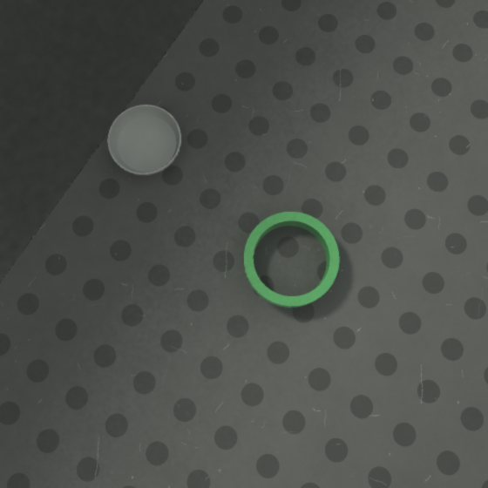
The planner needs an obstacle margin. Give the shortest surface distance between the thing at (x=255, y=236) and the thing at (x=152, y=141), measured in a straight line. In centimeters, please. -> 11.2
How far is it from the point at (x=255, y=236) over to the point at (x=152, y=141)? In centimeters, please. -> 15.5
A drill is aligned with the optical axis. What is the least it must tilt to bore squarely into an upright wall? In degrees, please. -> 80
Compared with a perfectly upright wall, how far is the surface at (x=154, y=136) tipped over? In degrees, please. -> 90
